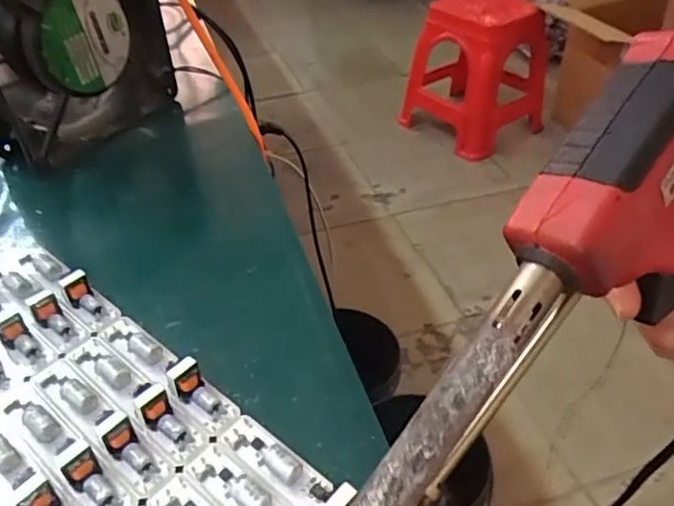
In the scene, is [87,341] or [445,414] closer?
[445,414]

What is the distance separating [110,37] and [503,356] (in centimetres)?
31.7

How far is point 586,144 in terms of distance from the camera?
0.167 meters

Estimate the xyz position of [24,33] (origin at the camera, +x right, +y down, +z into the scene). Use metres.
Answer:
(-0.172, -0.121, 0.317)

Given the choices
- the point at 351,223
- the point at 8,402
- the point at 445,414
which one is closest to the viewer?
the point at 445,414

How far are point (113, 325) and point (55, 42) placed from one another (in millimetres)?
182

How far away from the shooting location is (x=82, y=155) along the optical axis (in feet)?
1.221

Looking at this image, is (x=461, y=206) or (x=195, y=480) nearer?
(x=195, y=480)

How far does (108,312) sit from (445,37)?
67.82 inches

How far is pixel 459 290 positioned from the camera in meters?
1.327

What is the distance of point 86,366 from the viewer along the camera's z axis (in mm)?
232

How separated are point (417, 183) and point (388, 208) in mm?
152

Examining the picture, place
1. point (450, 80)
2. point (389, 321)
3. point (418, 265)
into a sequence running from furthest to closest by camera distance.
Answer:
1. point (450, 80)
2. point (418, 265)
3. point (389, 321)

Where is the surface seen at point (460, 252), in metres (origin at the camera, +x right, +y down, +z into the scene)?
(0.293, -0.001, 1.412)

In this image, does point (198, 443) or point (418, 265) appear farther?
point (418, 265)

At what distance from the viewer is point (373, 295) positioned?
128.4 cm

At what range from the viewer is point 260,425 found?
212mm

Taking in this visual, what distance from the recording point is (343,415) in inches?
8.62

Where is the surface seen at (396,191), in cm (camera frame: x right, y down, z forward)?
(16.8, -17.2, 166.2)

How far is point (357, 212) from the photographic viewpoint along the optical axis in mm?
1597

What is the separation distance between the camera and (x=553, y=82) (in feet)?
5.870

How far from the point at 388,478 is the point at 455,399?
2.6 cm

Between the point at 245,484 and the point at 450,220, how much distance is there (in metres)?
1.375
